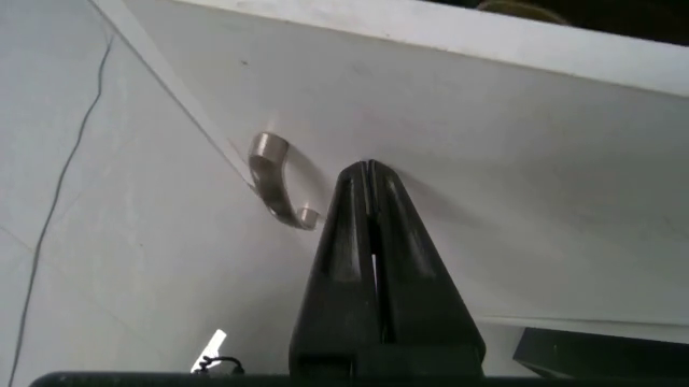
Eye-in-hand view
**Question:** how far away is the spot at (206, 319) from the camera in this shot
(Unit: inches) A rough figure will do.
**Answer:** 37

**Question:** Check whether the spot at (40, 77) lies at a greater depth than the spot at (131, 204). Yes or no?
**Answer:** yes

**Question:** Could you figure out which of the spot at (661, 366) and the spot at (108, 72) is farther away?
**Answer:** spot at (108, 72)

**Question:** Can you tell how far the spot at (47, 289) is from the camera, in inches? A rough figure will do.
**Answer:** 40

